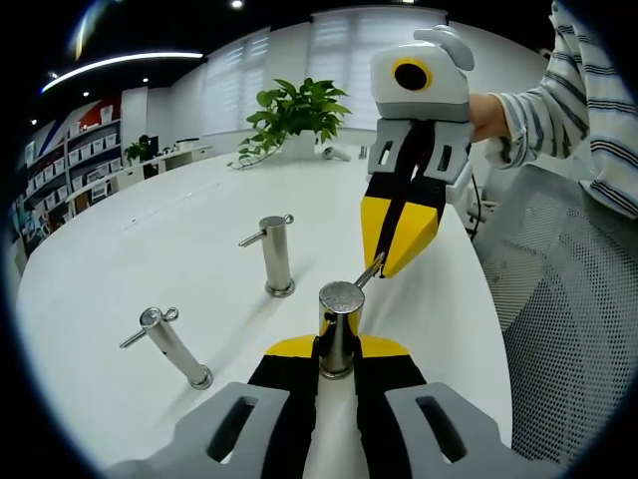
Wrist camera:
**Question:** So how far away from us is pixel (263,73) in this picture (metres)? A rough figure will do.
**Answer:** Approximately 2.18 m.

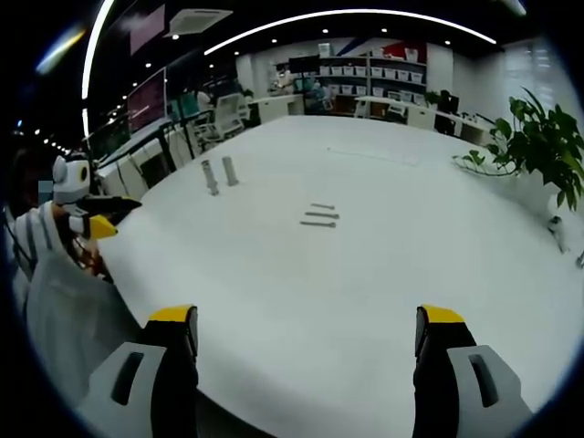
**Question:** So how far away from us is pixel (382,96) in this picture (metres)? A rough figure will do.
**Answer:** Approximately 3.64 m.

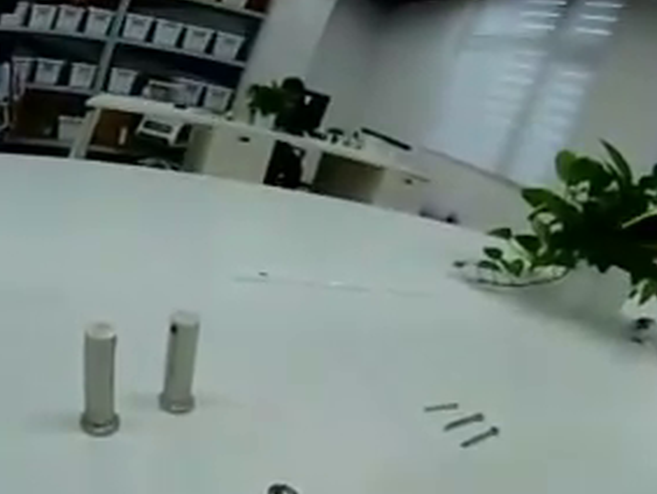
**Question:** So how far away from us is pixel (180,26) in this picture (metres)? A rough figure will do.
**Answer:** Approximately 4.49 m.

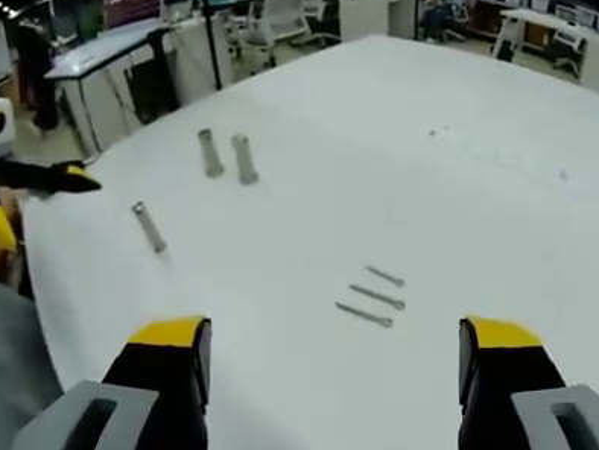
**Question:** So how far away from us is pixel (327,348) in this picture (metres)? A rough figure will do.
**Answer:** Approximately 0.25 m.

